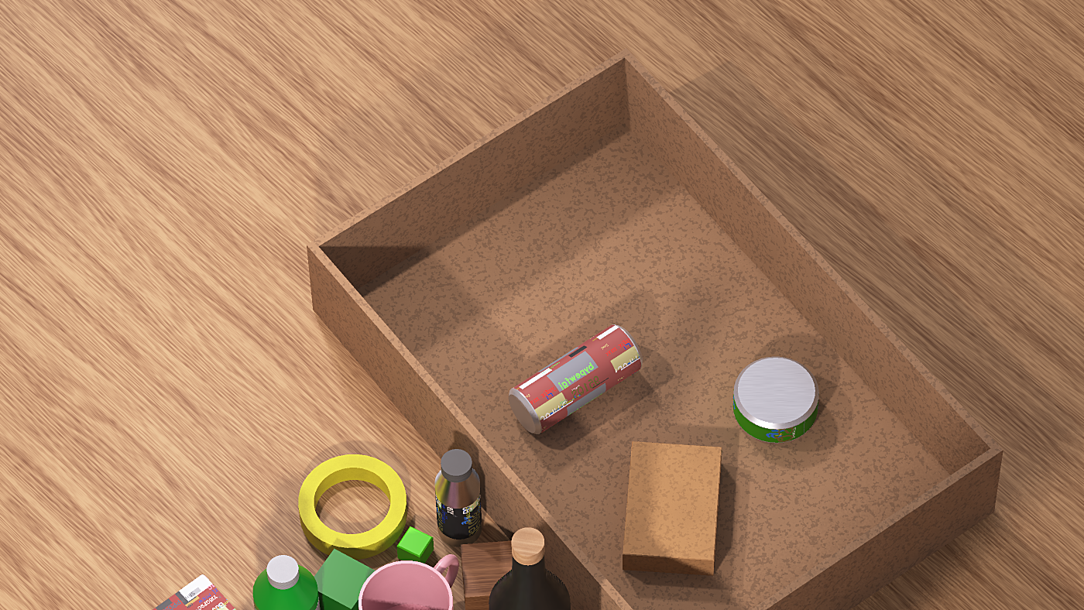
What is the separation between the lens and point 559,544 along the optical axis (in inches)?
169.94

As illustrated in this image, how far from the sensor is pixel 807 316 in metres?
4.566

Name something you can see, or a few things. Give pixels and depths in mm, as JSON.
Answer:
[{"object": "can", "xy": [575, 378], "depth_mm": 4479}]

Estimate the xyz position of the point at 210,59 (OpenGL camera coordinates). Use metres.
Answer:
(-0.350, 0.259, -4.760)

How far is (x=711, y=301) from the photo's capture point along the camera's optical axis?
4.586 meters

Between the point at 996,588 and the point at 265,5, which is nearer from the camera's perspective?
the point at 996,588

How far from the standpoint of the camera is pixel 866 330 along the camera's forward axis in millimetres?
4458

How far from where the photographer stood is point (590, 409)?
4.518 metres

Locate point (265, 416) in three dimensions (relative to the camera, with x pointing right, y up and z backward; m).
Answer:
(-0.277, -0.112, -4.522)

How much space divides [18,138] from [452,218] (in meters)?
0.471

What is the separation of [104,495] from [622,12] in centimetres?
78.6

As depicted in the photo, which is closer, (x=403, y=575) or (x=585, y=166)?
(x=403, y=575)

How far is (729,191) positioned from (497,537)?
433 millimetres

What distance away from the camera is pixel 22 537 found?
4449mm

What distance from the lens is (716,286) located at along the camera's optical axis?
4.597 meters

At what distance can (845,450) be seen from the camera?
4.490 metres

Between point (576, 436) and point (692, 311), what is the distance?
189 mm
